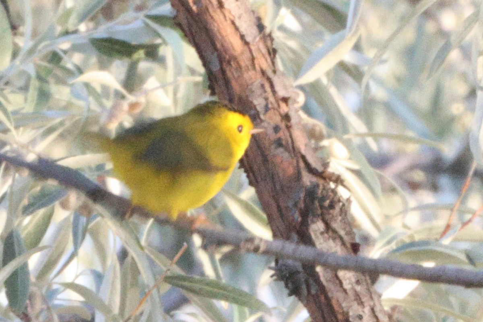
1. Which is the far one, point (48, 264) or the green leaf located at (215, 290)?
point (48, 264)
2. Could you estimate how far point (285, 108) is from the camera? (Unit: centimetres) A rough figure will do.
53
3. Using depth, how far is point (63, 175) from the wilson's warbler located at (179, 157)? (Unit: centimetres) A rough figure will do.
8
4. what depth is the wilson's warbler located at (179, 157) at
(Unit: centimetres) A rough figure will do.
56
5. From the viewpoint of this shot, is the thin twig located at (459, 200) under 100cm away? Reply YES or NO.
YES
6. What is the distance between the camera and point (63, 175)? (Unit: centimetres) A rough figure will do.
51
